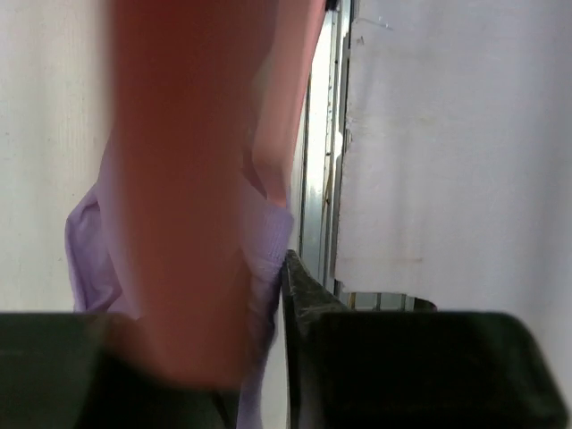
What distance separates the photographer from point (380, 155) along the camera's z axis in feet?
1.230

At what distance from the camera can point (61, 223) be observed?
1.160 feet

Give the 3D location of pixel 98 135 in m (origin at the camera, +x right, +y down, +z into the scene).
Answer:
(-0.180, -0.082, 0.347)

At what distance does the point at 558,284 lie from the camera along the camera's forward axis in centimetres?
41.8

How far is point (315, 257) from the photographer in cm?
38.5

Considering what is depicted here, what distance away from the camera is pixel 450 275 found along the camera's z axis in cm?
40.1

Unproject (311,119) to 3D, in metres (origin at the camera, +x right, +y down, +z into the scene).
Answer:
(0.034, -0.103, 0.366)

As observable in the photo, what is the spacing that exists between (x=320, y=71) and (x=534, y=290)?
0.358 metres

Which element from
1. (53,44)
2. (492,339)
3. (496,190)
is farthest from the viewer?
(496,190)

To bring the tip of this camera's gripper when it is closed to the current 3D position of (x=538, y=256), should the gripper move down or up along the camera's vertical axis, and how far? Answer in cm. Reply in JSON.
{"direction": "down", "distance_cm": 2.8}

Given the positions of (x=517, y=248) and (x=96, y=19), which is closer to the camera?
(x=96, y=19)

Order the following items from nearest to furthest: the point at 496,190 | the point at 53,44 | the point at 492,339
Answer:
1. the point at 492,339
2. the point at 53,44
3. the point at 496,190

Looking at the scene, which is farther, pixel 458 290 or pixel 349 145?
pixel 458 290

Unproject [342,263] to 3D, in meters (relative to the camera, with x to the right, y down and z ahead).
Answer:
(0.070, 0.050, 0.386)

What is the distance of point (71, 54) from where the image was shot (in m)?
0.336

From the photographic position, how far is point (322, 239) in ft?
1.258

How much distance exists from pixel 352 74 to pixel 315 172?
10.8 cm

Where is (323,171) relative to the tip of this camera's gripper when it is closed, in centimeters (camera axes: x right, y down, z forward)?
(5.3, -6.6, 22.5)

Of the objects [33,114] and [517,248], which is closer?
[33,114]

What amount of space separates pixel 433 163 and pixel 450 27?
14.3 centimetres

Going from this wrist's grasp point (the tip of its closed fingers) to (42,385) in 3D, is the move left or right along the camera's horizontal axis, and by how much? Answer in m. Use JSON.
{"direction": "left", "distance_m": 0.023}

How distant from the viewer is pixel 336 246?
384 mm

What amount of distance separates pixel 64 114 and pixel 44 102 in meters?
0.022

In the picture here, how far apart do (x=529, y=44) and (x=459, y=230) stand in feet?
0.708

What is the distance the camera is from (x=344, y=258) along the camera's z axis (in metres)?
0.385

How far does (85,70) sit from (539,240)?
20.80 inches

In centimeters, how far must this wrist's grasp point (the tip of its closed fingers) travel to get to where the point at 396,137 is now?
28.0
